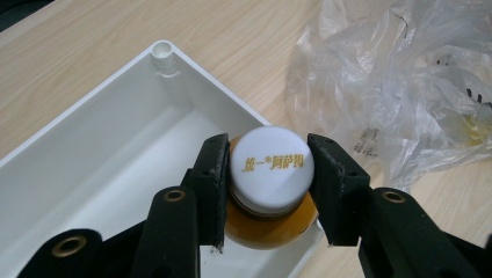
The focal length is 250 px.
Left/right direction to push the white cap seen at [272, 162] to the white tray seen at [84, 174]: left.
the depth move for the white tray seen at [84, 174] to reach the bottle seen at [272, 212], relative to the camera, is closer
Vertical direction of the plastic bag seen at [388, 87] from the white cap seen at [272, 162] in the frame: up
